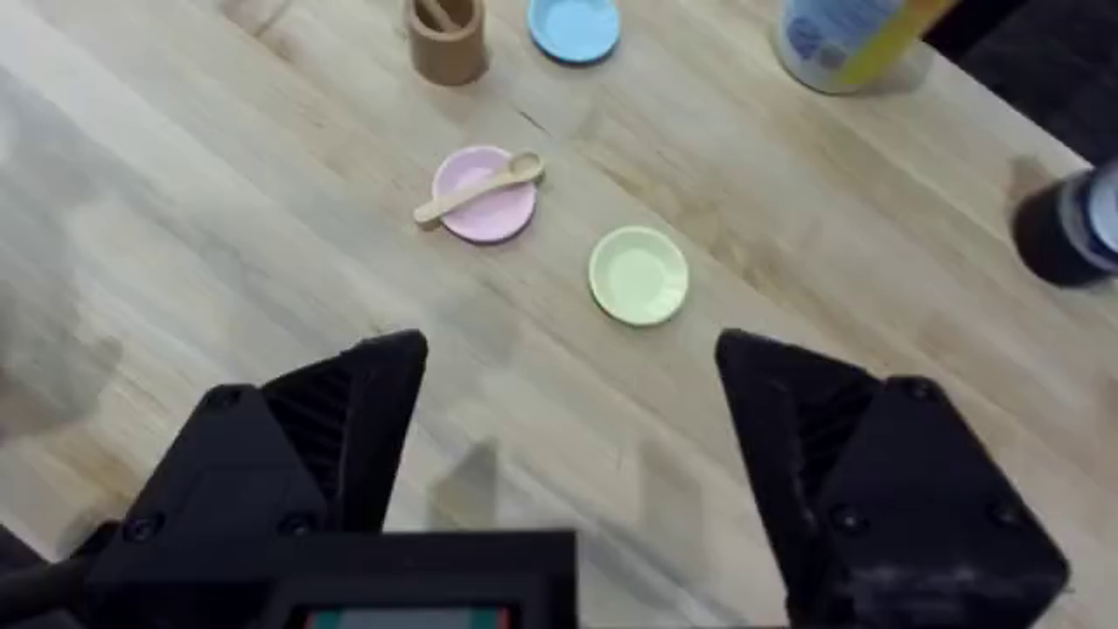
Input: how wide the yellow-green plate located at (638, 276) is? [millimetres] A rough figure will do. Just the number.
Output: 81
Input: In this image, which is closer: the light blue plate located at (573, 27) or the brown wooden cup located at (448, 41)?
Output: brown wooden cup
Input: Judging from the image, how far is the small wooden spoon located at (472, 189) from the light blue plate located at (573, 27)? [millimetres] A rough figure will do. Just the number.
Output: 180
